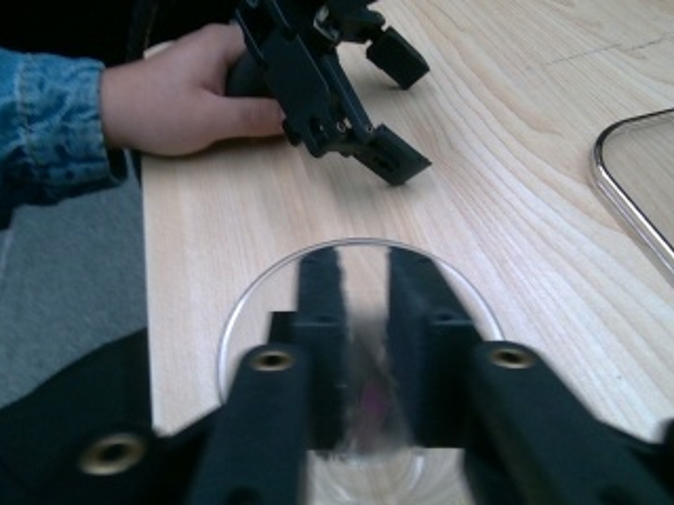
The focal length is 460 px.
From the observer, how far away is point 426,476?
0.175 meters

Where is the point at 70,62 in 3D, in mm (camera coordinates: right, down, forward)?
(-155, -111, 260)

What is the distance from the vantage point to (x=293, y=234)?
25.3cm

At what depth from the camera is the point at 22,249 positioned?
109.3 centimetres

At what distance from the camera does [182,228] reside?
10.29 inches

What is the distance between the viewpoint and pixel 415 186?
0.884 ft

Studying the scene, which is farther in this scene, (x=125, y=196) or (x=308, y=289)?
(x=125, y=196)

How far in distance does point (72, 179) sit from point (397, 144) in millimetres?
194

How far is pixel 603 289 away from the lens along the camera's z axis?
220 mm

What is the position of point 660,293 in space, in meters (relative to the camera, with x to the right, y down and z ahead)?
(0.150, 0.019, 0.216)

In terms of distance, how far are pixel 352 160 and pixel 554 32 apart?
0.676 feet

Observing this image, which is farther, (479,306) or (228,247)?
(228,247)

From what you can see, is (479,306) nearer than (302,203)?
Yes

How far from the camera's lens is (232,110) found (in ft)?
0.862

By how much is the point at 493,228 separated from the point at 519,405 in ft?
0.650

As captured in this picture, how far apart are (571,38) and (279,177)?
0.251 meters

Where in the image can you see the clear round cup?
(232, 316)

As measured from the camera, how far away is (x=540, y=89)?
315 mm
